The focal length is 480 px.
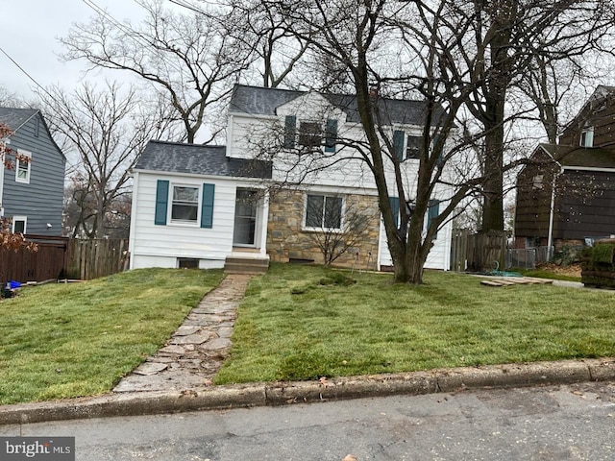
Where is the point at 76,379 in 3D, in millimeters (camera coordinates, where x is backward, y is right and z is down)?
(-4297, -2082, 1346)

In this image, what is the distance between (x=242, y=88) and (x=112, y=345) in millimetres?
13319

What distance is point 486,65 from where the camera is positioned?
9.80 m

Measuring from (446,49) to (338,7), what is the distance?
2.15 m

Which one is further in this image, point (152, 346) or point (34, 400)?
point (152, 346)

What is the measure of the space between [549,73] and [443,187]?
217 inches

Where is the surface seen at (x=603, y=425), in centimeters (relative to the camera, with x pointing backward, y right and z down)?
(-330, 205, 135)

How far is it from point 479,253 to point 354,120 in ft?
20.7

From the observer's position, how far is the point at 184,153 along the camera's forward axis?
51.2 feet

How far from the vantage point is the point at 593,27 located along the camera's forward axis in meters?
8.66

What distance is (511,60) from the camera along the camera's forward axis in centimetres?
902

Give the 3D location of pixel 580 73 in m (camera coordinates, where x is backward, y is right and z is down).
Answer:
(-9.64, 5.53, -3.18)

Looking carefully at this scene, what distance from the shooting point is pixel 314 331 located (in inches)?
227

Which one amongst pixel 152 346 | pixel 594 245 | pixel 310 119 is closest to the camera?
pixel 152 346

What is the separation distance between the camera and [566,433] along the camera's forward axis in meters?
3.21

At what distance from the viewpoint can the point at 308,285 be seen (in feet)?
33.0

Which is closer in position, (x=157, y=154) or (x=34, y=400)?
(x=34, y=400)

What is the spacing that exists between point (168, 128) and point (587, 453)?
27503mm

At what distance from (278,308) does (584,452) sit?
517 centimetres

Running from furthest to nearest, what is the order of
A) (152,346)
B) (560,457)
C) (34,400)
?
(152,346) > (34,400) > (560,457)

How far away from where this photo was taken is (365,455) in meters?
3.02

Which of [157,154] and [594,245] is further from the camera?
[157,154]

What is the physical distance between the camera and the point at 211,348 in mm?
5637
